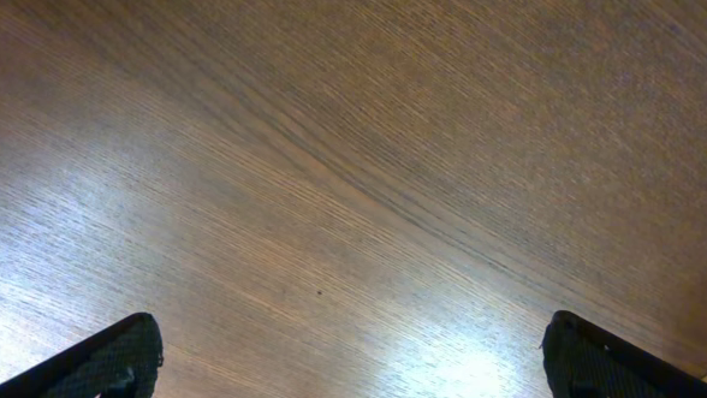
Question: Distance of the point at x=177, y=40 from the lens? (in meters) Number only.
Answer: 0.215

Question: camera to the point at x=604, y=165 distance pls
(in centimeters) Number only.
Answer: 23.4

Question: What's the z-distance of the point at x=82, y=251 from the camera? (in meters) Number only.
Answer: 0.264

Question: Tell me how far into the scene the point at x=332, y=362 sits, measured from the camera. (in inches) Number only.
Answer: 11.5

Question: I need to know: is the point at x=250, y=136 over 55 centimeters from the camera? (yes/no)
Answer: no

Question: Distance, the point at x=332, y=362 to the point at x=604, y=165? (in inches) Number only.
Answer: 9.0

